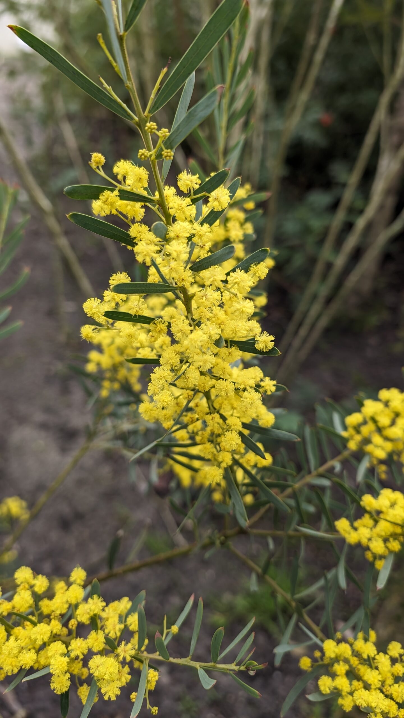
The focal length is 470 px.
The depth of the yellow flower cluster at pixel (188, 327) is 185 mm.
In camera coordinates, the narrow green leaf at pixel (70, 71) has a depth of 153 mm.
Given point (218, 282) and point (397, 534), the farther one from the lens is point (397, 534).
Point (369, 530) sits 236 mm from the camera.
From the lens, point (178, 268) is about 173 mm away.
